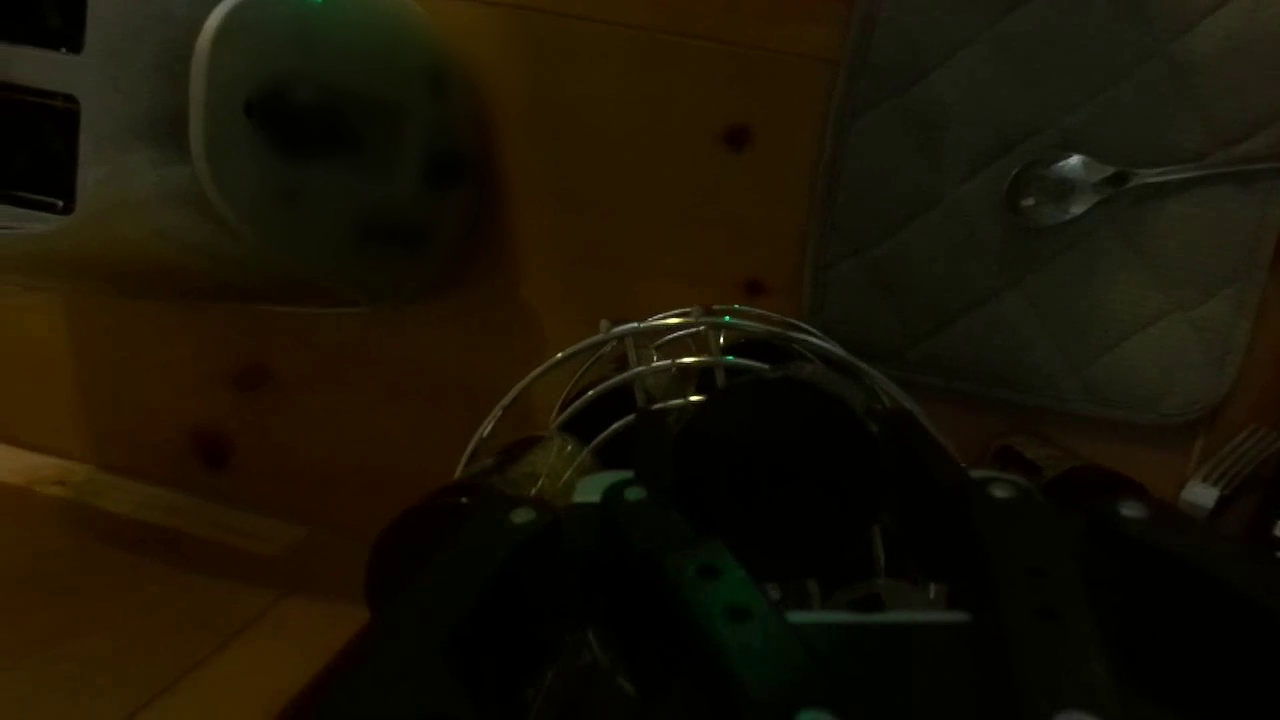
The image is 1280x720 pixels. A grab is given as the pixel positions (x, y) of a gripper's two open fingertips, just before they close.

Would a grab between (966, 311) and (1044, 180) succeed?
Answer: No

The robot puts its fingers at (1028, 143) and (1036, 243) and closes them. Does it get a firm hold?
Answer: Yes

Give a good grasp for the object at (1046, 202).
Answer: [[1038, 261], [1050, 118]]

